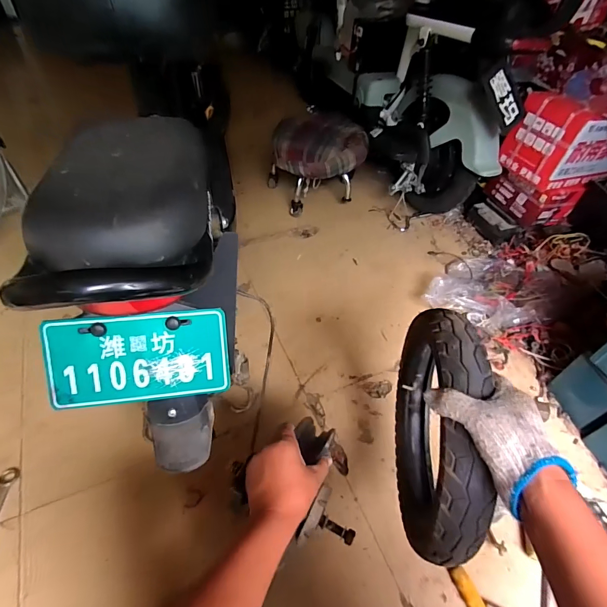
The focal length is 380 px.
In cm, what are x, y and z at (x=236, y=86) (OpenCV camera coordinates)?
(-35.0, -114.1, 199.2)

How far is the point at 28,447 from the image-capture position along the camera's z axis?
0.80m

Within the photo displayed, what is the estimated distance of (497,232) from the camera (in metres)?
1.29

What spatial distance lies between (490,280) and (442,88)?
0.57 meters

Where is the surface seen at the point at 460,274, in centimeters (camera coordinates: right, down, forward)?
(49.6, -9.3, 119.7)

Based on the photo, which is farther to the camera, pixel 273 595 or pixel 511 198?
pixel 511 198

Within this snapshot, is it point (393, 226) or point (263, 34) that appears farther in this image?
point (263, 34)

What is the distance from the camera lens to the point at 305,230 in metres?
1.31

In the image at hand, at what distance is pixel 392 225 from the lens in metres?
1.35

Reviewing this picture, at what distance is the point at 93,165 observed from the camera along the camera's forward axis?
39.4 centimetres

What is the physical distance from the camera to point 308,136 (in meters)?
1.29

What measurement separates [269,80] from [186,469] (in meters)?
2.12

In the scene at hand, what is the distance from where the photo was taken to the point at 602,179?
1164 mm

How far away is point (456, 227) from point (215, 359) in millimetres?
1191

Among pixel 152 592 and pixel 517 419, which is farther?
pixel 152 592

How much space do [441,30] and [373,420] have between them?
102.1 cm

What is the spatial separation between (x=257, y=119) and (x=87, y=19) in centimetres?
147.9

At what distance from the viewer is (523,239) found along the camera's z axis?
127.4cm

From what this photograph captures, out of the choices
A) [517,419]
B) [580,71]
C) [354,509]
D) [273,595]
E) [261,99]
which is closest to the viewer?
[517,419]

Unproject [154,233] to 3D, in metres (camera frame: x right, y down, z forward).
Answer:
(-0.130, -0.062, 0.332)

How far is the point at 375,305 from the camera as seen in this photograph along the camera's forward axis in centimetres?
111.8

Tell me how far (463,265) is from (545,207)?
28.9 centimetres

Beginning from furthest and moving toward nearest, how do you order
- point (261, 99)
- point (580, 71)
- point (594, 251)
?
point (261, 99) > point (594, 251) > point (580, 71)
